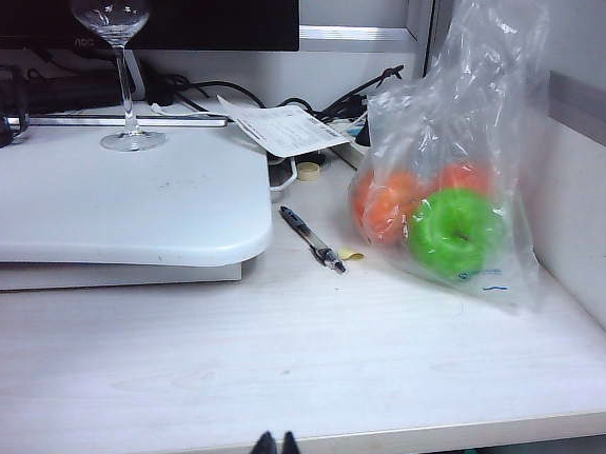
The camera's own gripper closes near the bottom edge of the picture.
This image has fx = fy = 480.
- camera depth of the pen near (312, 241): 0.487m.
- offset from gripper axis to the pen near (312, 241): 0.010m to the left, then 0.165m down.
